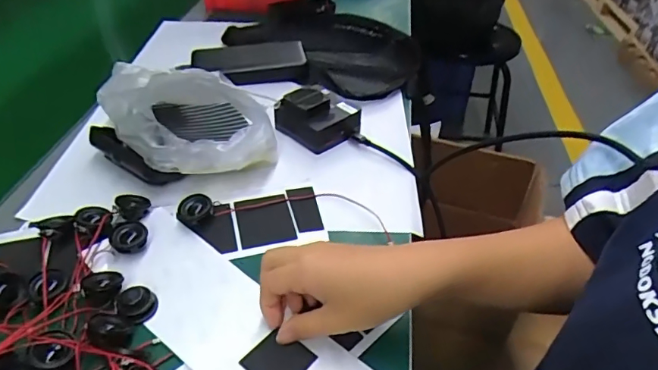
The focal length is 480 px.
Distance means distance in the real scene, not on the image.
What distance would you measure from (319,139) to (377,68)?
0.23 metres

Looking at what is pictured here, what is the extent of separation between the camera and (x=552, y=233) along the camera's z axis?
1.169ft

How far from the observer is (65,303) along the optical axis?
357 millimetres

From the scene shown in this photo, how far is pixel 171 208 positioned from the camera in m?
0.45

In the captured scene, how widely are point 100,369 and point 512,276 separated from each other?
0.29m

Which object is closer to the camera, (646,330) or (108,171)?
(646,330)

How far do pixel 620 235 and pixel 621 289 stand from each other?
0.138 ft

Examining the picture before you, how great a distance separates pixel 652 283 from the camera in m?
0.23

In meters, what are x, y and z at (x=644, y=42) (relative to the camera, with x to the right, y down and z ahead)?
(1.581, -0.712, 2.403)

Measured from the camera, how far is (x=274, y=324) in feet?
1.15

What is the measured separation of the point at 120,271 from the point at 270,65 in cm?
35.0

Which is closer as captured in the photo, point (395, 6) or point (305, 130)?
point (305, 130)

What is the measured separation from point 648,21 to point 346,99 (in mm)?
2501

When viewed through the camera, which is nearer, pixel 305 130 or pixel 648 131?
pixel 648 131

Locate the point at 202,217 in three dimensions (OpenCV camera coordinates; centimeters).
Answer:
(-11.1, 2.9, 42.1)

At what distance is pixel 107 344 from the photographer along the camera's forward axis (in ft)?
1.08

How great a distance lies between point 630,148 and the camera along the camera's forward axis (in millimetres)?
338

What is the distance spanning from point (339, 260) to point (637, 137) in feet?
0.74

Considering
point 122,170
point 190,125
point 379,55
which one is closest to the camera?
point 190,125

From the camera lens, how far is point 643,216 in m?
0.27

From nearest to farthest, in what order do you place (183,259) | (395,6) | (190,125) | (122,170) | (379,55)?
(183,259)
(190,125)
(122,170)
(379,55)
(395,6)

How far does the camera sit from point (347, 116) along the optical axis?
53.4 cm

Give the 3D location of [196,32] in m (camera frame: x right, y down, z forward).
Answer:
(-0.210, -0.242, 0.763)
